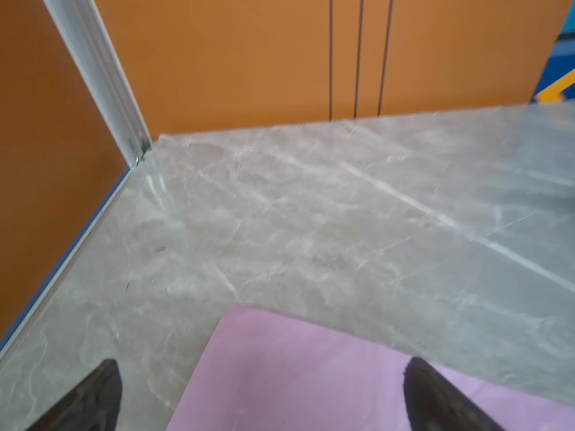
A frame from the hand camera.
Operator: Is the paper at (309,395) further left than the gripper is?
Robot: no
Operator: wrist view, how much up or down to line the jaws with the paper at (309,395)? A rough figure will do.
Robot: 4 inches down.
